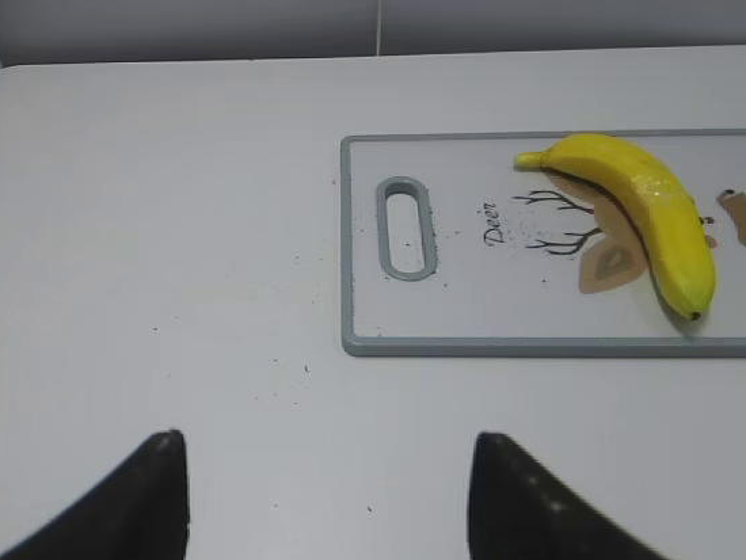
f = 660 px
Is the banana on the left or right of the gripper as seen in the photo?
right
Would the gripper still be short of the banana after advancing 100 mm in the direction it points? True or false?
true
